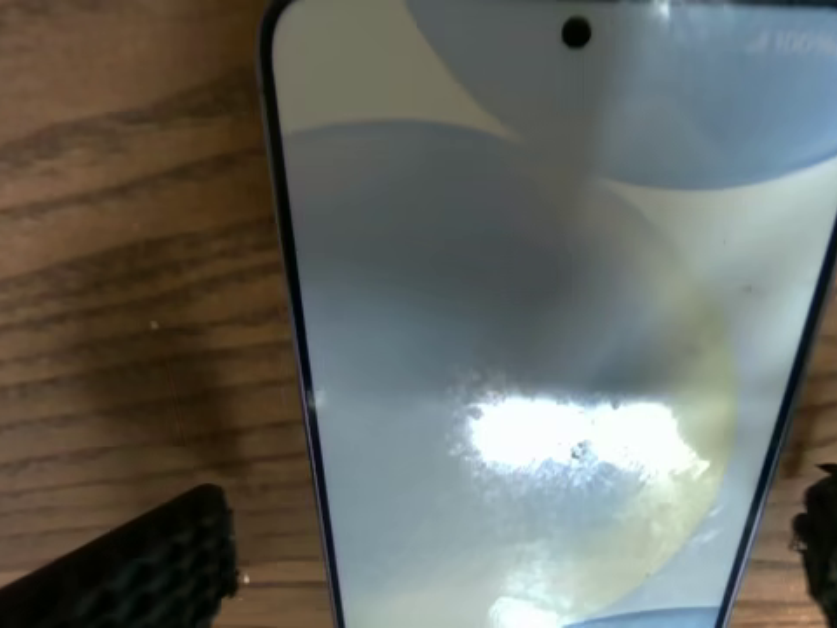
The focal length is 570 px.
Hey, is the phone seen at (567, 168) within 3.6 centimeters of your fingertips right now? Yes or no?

No

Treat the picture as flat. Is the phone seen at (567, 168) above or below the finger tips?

Above

